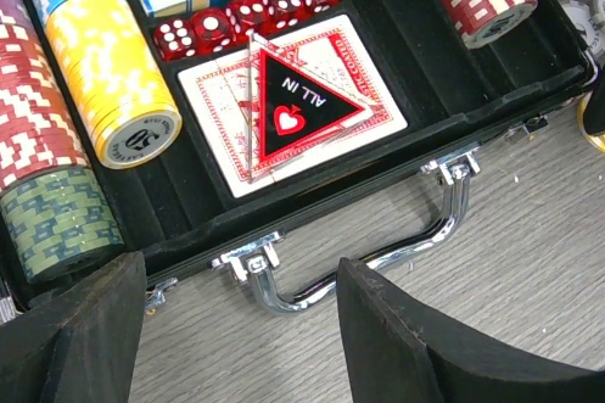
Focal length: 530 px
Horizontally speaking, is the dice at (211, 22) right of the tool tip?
No.
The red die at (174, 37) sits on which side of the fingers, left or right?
left
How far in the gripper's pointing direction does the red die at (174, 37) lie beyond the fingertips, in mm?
134
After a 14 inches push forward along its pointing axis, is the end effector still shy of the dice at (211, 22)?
No.
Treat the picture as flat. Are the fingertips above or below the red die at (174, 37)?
Below.
